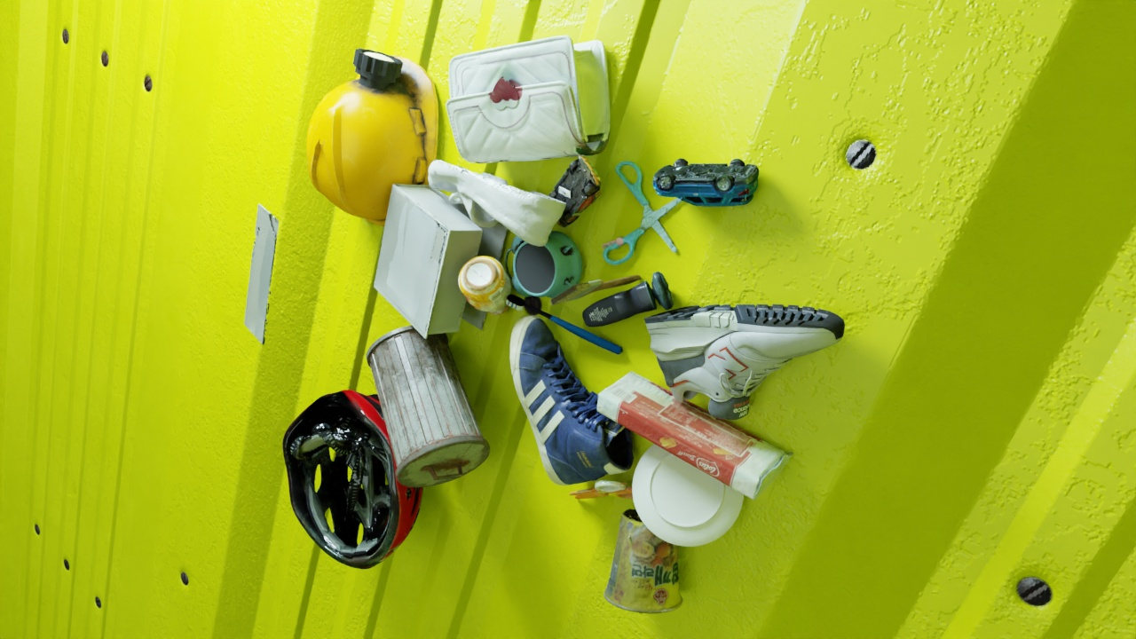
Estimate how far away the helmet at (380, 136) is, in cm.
117.9
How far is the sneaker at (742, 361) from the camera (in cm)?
91.6
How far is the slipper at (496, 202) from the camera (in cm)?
106.3
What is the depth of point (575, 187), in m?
0.993
